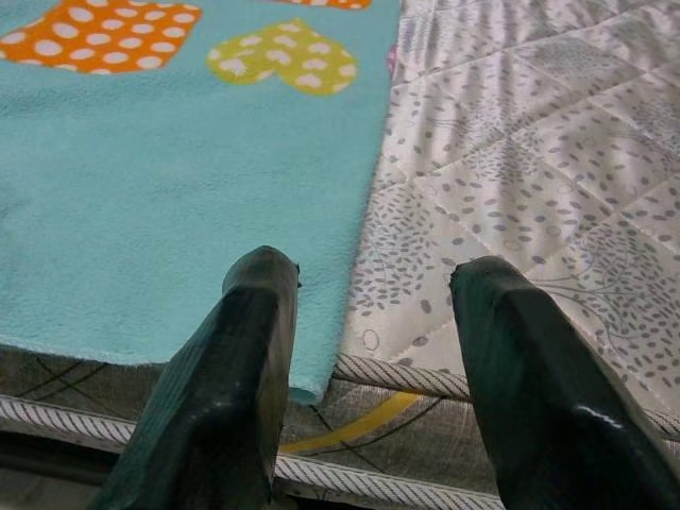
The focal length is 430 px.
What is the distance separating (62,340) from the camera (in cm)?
19.9

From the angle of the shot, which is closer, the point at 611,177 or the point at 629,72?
the point at 611,177

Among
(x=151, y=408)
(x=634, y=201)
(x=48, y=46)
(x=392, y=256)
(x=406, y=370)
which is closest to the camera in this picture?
(x=151, y=408)

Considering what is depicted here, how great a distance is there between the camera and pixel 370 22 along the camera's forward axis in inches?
16.39

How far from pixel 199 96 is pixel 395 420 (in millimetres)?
262

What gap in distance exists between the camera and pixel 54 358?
0.710 ft

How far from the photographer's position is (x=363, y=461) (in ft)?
0.742

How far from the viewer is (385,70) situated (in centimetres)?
36.6

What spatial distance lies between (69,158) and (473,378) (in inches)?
10.81

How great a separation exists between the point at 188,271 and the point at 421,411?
0.136 m

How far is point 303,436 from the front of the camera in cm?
21.9

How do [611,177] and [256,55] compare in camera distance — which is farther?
[256,55]

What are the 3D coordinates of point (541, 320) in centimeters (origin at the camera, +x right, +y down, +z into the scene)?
(3.2, 1.1, 6.9)

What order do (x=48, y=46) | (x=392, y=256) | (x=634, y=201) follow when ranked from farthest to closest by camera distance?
(x=48, y=46) → (x=634, y=201) → (x=392, y=256)

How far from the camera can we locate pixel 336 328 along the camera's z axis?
21.0cm

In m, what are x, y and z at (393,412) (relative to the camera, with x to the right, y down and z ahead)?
(0.025, 0.077, 0.207)

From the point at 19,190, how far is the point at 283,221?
0.151 m

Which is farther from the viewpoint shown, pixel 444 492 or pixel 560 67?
pixel 560 67

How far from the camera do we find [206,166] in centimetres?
27.2

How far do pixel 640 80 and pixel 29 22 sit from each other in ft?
1.773

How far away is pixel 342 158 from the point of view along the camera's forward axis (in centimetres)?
29.4

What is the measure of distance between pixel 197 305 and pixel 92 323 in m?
0.049

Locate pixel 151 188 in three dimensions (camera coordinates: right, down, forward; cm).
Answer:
(-11.2, -3.7, 25.5)
